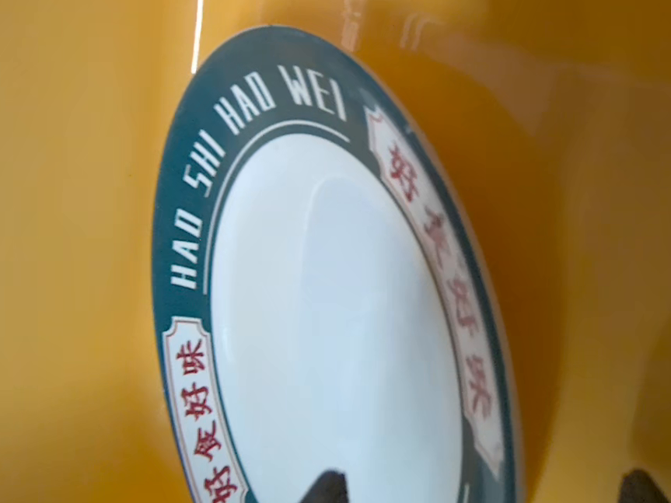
Operator: In this picture, how far from the camera is pixel (451, 476)?
Robot: From the viewpoint of this photo, pixel (451, 476) is 12.3 centimetres away.
Operator: Am I right that pixel (2, 11) is closer to the camera than pixel (659, 274), or not?
Robot: no
Operator: What depth does the camera see pixel (307, 202) at?
Robot: Looking through the camera, pixel (307, 202) is about 16.0 centimetres away.
